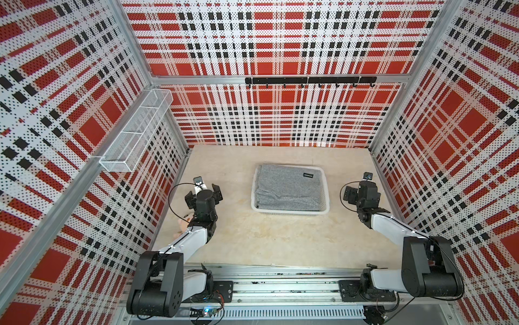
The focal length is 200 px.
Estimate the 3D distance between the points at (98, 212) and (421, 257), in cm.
92.2
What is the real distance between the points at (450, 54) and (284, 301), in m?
1.111
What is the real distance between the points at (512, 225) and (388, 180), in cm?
59.0
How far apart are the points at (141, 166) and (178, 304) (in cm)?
63.8
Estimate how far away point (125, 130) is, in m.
0.721
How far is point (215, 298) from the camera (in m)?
0.731
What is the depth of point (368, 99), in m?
1.026
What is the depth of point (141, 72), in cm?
86.5
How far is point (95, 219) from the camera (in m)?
0.636
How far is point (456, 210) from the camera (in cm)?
71.9
